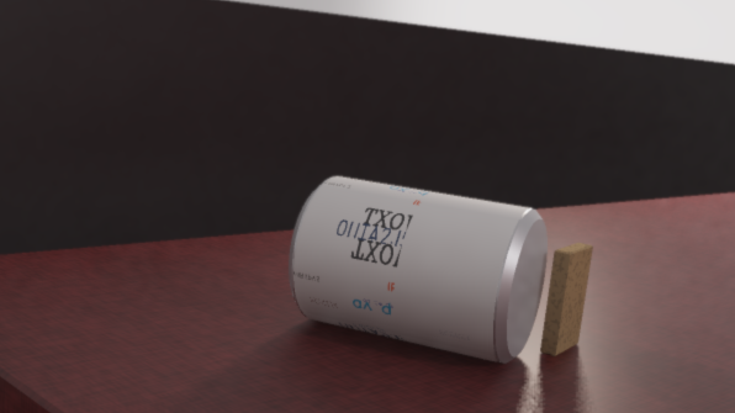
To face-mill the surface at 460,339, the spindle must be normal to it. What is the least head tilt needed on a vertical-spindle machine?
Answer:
About 51 degrees.
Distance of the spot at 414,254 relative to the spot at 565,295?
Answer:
About 8.4 cm.
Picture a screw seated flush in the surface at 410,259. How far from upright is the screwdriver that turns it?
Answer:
About 72 degrees.
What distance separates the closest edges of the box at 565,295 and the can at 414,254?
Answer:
About 0.5 cm.
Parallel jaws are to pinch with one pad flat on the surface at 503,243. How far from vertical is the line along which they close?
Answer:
About 49 degrees.
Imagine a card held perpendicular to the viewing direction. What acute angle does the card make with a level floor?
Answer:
About 80 degrees.
